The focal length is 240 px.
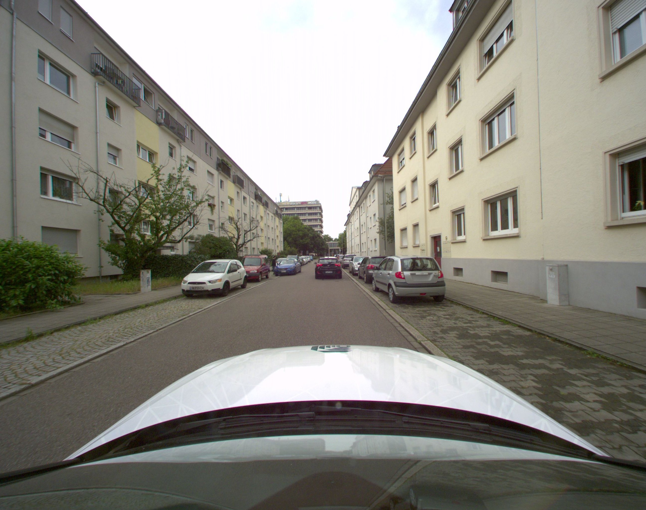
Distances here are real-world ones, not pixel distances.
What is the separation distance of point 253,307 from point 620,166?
9322 millimetres

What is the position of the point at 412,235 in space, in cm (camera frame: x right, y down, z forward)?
(601, -129, 1708)

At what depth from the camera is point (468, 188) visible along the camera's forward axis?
1022 centimetres

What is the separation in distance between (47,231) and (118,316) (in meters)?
9.49

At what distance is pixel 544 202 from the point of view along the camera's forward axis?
648 cm

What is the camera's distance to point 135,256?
1330cm

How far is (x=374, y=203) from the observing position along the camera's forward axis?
3012cm

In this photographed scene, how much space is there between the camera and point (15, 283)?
21.6 feet

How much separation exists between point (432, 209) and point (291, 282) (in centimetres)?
923

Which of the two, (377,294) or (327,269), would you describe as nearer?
(377,294)

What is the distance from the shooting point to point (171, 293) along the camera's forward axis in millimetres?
10475

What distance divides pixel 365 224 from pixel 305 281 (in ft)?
79.8

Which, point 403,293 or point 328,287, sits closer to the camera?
point 403,293

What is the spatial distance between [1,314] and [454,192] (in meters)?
15.9

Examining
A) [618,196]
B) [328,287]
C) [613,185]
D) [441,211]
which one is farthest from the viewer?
[441,211]

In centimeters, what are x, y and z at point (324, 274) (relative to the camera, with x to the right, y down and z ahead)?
(-20, 124, 1484)

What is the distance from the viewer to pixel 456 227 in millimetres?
11681

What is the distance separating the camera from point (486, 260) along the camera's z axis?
359 inches

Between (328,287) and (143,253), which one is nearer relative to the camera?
(328,287)

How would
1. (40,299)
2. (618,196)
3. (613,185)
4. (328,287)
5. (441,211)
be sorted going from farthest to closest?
(441,211) → (328,287) → (40,299) → (618,196) → (613,185)

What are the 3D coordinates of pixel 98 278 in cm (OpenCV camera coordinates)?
(-1348, 145, 1423)

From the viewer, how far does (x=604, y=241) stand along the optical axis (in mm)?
5119

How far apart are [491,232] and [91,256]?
65.8 ft
